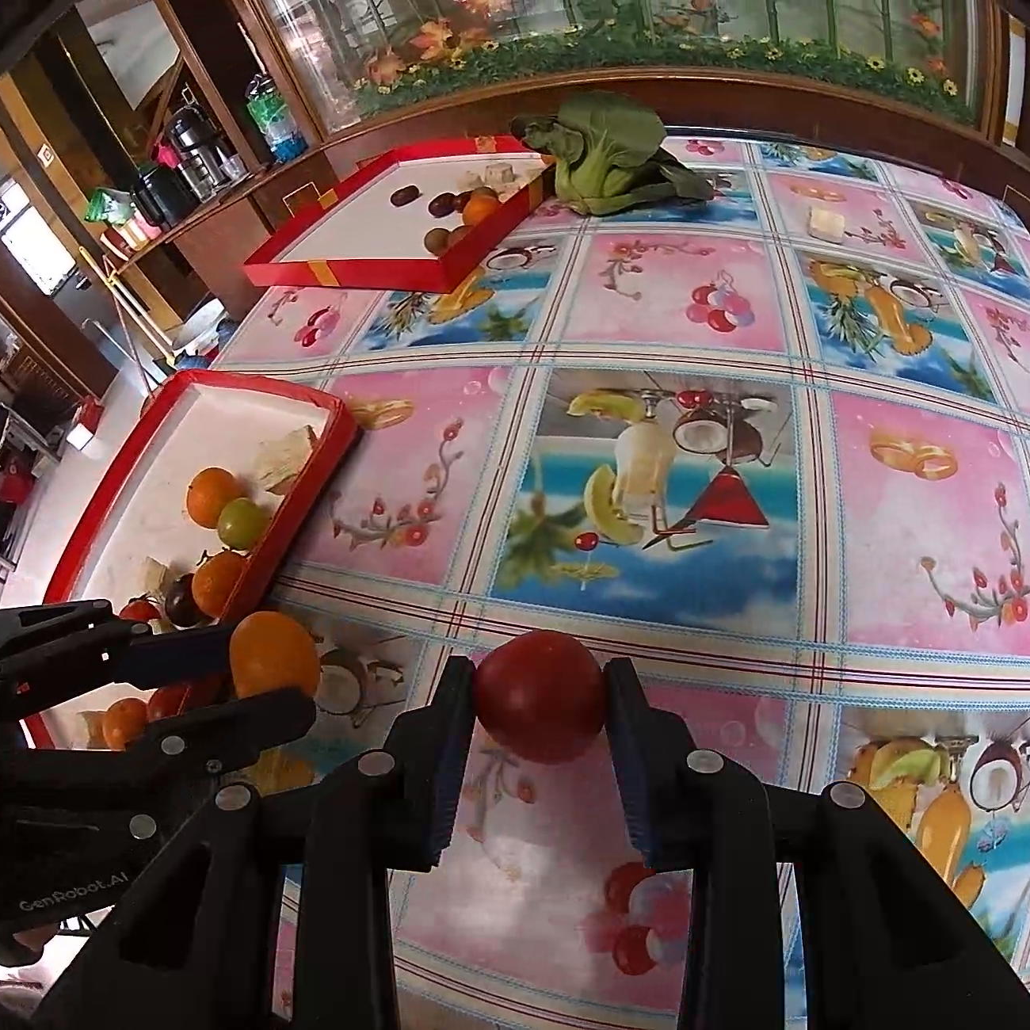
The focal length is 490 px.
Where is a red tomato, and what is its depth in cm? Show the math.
Pixel: (538, 692)
Edge pixels: (500, 646), (585, 749)
Size in the image = √((585 − 500)² + (749 − 646)²) = 134 px
Real size ≈ 3.1 cm
Depth = focal length × real size / size in the image = 490 × 3.1 / 134 = 11.3 cm
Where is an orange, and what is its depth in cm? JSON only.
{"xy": [269, 649], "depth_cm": 12.9}
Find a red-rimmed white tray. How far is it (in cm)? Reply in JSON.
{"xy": [204, 416], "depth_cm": 29.9}
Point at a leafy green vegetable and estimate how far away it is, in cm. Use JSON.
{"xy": [604, 141], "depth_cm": 26.1}
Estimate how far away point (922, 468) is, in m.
0.177
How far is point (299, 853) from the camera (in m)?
0.063
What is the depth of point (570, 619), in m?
0.188
